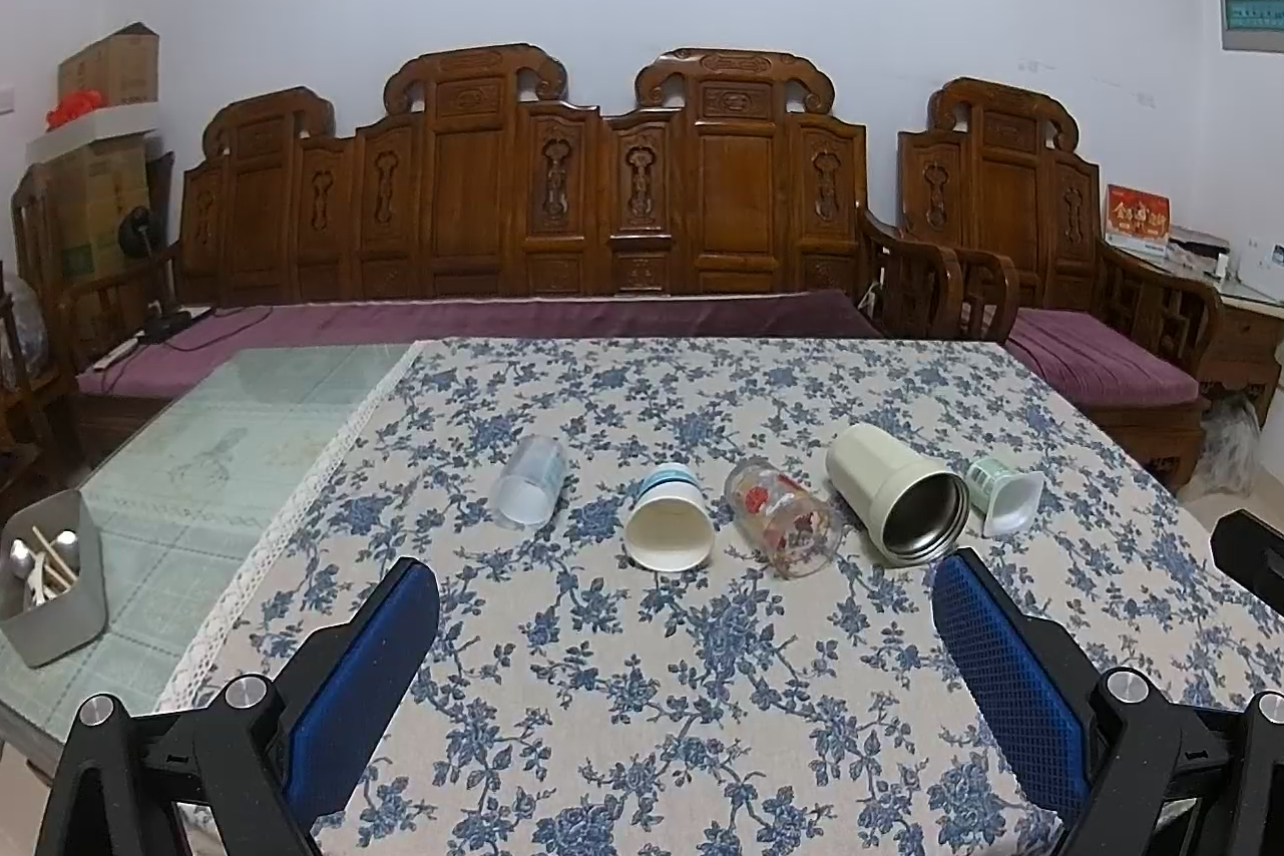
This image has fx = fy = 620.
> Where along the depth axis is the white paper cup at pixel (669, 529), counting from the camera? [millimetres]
Approx. 478 millimetres
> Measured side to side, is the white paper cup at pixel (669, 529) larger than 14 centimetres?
No
